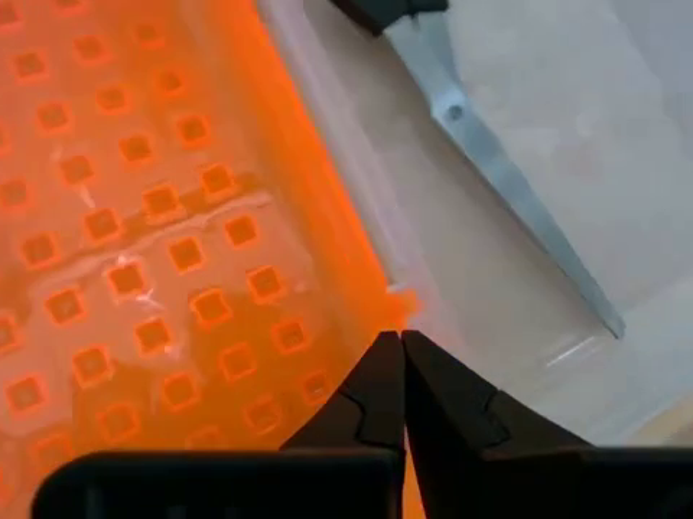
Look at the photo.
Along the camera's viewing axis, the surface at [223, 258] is 0.134 m out.
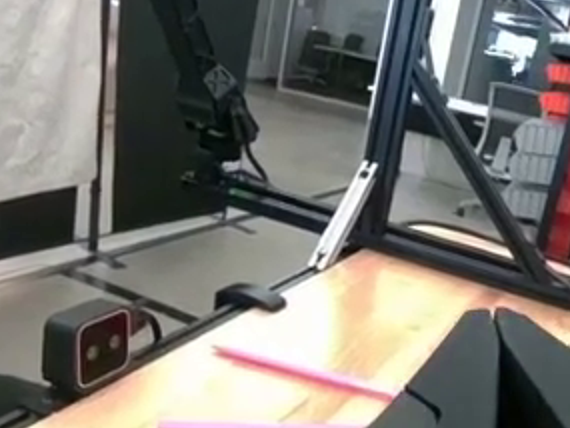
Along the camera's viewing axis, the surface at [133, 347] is 0.505 m out.
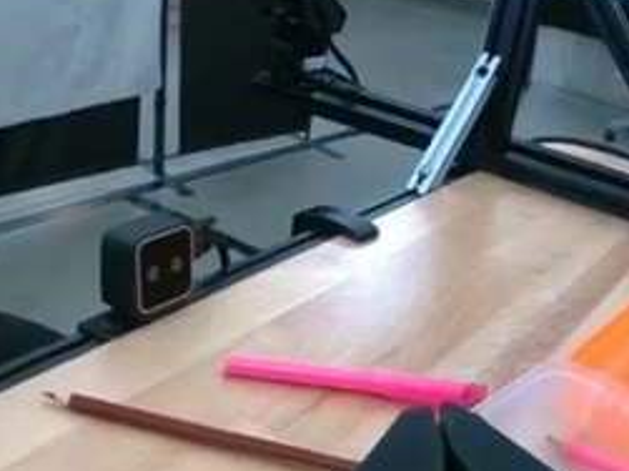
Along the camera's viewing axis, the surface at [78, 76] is 2.379 m out.
